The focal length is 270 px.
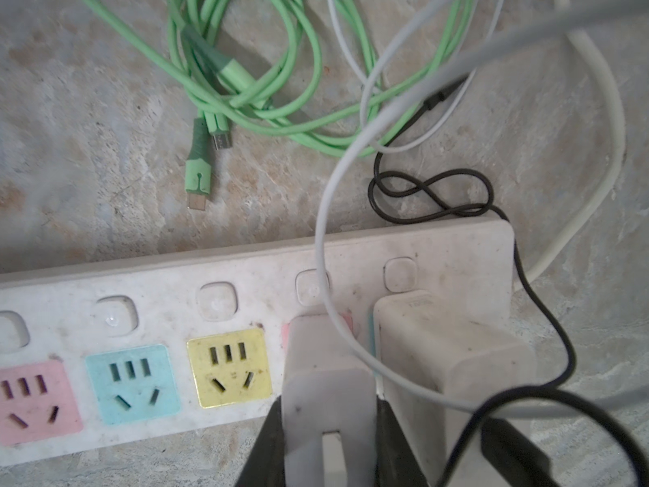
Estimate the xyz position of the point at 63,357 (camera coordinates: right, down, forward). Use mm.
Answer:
(-111, 45, 117)

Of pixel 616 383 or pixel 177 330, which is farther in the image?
pixel 616 383

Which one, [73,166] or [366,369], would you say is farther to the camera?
[73,166]

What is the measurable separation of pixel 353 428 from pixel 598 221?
20.3cm

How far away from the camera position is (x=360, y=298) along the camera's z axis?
128 millimetres

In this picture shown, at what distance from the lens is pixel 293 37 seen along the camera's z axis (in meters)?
0.124

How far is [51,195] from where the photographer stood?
0.448 ft

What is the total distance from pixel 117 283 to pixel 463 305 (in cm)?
15.9

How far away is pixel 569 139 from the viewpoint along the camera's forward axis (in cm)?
16.1

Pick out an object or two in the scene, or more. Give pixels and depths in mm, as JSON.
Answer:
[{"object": "white plug", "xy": [327, 370], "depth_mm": 78}]

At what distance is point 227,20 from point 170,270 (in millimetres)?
110

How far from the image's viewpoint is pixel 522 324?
0.176 metres

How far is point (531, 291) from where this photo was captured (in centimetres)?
15.8

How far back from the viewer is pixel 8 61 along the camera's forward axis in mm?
128

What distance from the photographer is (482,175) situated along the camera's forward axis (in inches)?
5.78

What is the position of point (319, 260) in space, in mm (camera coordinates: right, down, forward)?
(-2, 8, 121)

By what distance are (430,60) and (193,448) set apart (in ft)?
0.809

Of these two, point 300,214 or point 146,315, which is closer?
point 146,315
